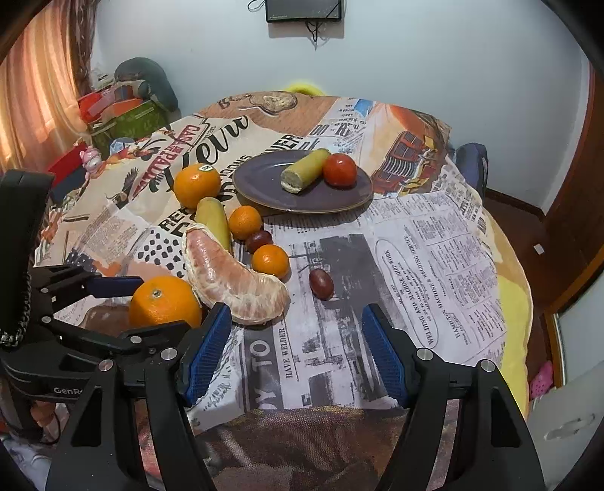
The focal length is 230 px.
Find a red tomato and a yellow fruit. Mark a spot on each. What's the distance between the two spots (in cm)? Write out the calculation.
Red tomato: at (340, 170), depth ≈ 29.8 cm
Yellow fruit: at (213, 221), depth ≈ 22.7 cm
Difference in the image plane ≈ 16.4 cm
Depth difference = 29.8 − 22.7 = 7.1 cm
Total distance = √(difference in the image plane² + depth difference²) = √(16.4² + 7.1²) = 17.9 cm
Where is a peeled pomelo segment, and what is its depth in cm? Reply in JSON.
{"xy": [234, 280], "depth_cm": 17.6}
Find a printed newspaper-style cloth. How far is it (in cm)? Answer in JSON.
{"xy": [434, 242], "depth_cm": 24.5}
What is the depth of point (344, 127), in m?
0.442
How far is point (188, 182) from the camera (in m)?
0.268
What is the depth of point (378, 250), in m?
0.240
